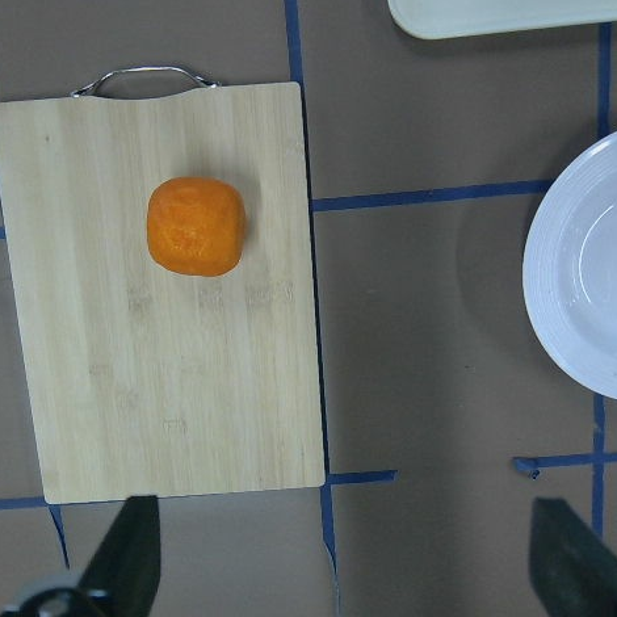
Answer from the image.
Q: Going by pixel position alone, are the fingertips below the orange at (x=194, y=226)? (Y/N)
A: Y.
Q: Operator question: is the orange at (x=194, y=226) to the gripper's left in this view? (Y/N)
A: Y.
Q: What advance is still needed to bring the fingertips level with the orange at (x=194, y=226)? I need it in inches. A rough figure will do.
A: The orange at (x=194, y=226) is 11 in ahead.
